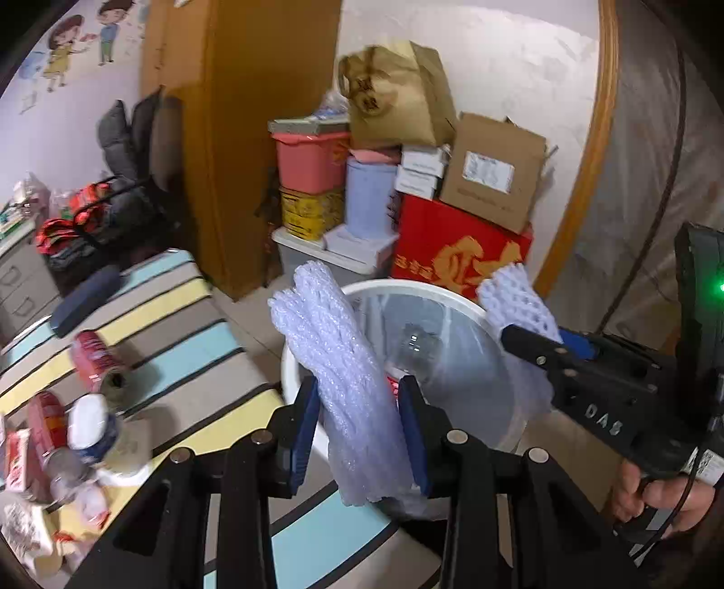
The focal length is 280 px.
<question>From where this photo was taken, how far away is the spot at (479,333)?</question>
<answer>About 30.4 centimeters.</answer>
<question>Can you tell how far the spot at (172,232) is from the camera?</question>
<answer>About 73.4 centimeters.</answer>
<question>distance from the spot at (271,196) to the spot at (411,277)?</question>
<answer>About 56.4 centimeters.</answer>
<question>What's the as-the-crow-flies distance from the spot at (320,125) to the spot at (395,552)?</question>
<answer>About 86.8 centimeters.</answer>
<question>Does the spot at (271,196) lie farther from the camera than the spot at (209,411)? Return a boolean.</question>
<answer>True</answer>
<question>So which is further, the spot at (395,552) or the spot at (320,125)?</question>
<answer>The spot at (320,125).</answer>
